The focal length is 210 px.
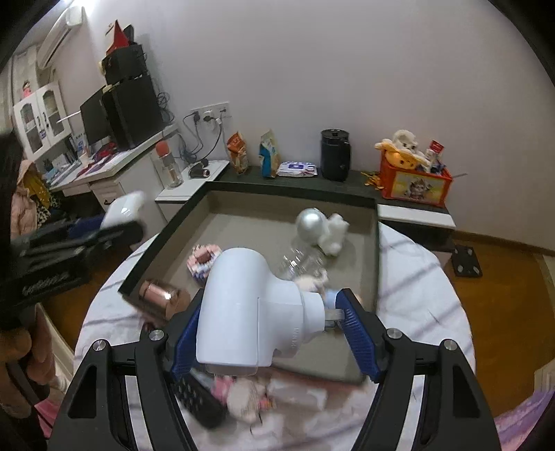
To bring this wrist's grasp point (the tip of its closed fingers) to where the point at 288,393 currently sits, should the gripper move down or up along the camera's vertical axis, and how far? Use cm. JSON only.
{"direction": "down", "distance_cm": 9.1}

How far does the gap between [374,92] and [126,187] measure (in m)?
1.223

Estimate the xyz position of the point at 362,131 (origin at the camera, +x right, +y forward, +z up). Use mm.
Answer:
(428, 876, 509)

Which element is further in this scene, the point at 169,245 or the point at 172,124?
the point at 172,124

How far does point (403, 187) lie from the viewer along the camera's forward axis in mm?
776

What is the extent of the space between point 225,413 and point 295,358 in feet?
0.292

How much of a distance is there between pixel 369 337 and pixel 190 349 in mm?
72

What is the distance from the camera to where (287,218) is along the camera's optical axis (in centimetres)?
33.3

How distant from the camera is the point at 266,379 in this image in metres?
0.157

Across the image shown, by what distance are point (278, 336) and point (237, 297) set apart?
0.95 inches

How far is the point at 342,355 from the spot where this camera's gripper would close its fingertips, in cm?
12.1

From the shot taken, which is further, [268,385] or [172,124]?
[172,124]

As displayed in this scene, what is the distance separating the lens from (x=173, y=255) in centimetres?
29.6

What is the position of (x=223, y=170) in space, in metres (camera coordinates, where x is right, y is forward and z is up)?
(-0.277, 1.125, 0.374)

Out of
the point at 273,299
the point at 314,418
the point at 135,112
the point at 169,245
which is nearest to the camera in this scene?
the point at 273,299

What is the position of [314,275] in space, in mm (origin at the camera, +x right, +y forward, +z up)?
(48, 242, -43)

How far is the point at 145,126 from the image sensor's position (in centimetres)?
87.0

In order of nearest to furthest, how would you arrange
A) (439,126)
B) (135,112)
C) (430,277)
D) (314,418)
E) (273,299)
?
(273,299) → (314,418) → (430,277) → (439,126) → (135,112)

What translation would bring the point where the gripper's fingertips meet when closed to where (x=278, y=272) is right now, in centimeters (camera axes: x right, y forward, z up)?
(0.6, 13.9, -0.7)

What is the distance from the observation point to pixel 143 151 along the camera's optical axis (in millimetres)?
889

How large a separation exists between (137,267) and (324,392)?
0.824 feet

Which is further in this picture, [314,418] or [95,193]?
[95,193]

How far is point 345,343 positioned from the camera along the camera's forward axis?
194 millimetres

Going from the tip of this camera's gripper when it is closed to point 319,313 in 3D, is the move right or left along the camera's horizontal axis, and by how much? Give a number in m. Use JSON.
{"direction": "right", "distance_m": 0.020}

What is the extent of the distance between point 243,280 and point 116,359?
0.210ft

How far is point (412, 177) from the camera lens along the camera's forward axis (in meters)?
0.729

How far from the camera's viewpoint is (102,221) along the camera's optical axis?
0.151m
